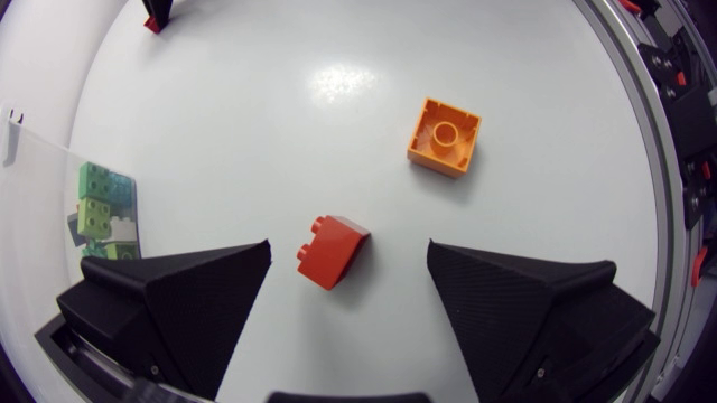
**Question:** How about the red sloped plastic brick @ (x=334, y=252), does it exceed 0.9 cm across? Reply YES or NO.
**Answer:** YES.

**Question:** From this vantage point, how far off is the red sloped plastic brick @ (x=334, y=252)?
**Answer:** The depth is 11.2 cm.

